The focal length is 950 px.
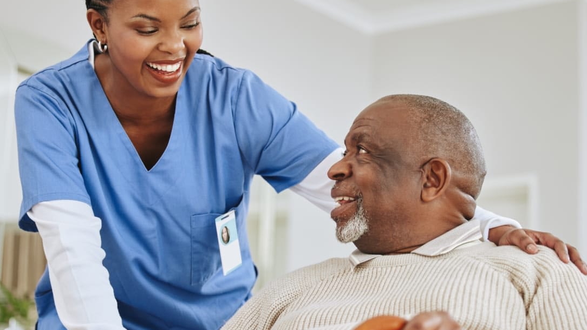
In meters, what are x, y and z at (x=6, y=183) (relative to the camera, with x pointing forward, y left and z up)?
(3.46, 1.03, -0.07)

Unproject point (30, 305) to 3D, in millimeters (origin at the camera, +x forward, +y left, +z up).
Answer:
(3495, 956, -512)

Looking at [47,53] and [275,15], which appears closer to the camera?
[47,53]

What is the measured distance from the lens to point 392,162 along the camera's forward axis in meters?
1.55

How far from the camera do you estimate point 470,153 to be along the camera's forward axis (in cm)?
156

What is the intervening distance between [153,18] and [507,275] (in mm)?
675

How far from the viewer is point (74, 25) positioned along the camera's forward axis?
3936mm

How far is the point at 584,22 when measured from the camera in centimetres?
517

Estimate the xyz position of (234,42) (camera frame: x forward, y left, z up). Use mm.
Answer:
(4864, 302, 626)

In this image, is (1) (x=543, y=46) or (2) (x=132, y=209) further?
(1) (x=543, y=46)

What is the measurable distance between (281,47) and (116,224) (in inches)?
142

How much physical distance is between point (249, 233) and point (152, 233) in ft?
9.86

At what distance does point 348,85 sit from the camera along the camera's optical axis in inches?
226

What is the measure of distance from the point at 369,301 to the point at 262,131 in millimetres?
511

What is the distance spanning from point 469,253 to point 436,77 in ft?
14.3

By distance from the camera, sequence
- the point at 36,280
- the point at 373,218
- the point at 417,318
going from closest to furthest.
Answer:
the point at 417,318, the point at 373,218, the point at 36,280

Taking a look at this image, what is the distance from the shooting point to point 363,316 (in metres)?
1.33

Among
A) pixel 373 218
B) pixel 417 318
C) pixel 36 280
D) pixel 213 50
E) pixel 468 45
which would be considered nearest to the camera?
pixel 417 318

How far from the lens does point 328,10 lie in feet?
18.4

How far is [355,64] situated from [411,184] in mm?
4343

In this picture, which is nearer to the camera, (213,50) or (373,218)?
(373,218)

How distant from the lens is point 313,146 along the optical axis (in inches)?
70.5

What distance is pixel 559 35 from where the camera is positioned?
5.22 meters
